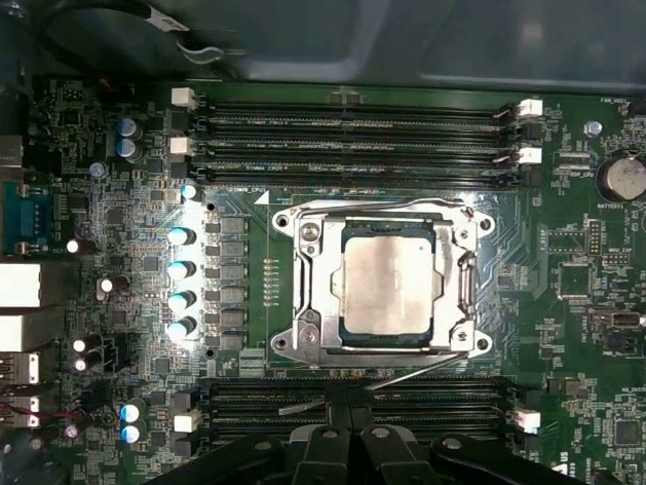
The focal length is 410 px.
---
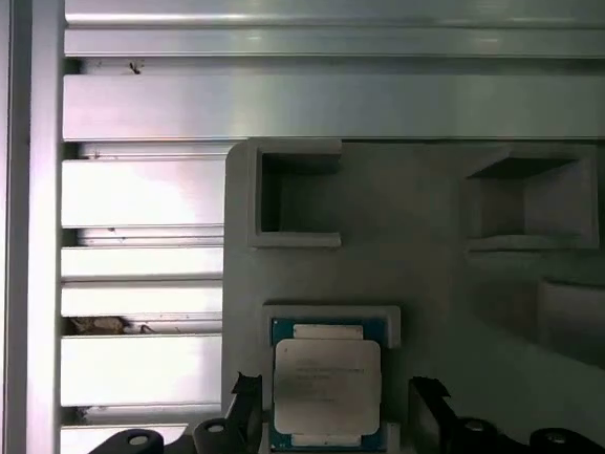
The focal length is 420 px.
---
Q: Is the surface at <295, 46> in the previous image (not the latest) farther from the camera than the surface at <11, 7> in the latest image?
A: No.
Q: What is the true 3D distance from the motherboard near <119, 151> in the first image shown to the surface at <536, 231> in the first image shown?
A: 19.5 cm.
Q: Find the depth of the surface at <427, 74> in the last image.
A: 19.5 cm.
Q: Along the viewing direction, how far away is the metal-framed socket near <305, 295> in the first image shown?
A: 18.4 cm.
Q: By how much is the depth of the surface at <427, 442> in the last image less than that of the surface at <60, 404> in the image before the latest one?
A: 5.7 cm.
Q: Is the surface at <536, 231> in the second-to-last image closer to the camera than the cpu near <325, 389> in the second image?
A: No.
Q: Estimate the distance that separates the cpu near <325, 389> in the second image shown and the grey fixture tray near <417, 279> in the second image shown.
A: 6.2 cm.
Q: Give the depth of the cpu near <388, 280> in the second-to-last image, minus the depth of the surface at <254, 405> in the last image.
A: 5.6 cm.
